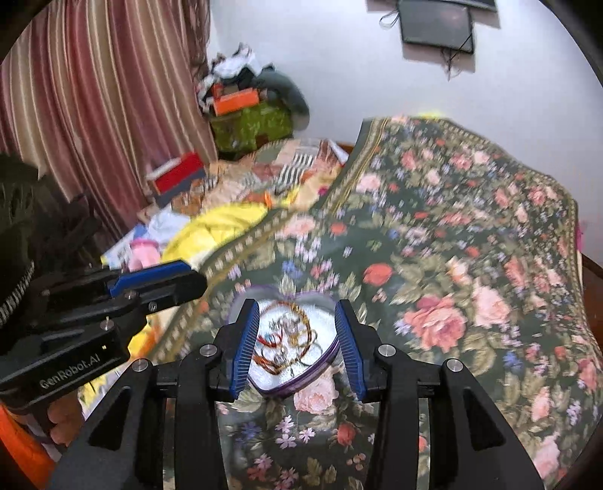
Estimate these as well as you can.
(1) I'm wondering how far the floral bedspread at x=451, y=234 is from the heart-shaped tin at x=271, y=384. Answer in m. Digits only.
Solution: 0.303
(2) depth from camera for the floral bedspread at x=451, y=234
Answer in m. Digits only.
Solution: 0.282
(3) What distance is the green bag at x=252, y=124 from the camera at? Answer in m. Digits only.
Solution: 1.298
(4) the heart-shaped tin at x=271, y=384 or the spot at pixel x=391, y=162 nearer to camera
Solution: heart-shaped tin at x=271, y=384
